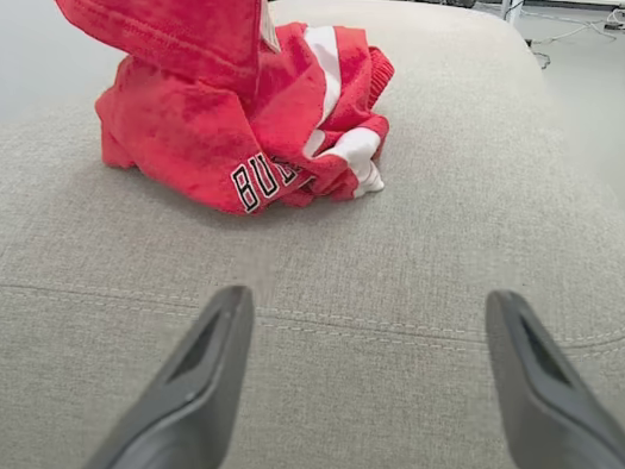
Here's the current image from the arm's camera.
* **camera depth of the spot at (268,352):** 29.0cm
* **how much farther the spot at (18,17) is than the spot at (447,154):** 56.4cm
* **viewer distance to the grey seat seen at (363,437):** 28.2cm
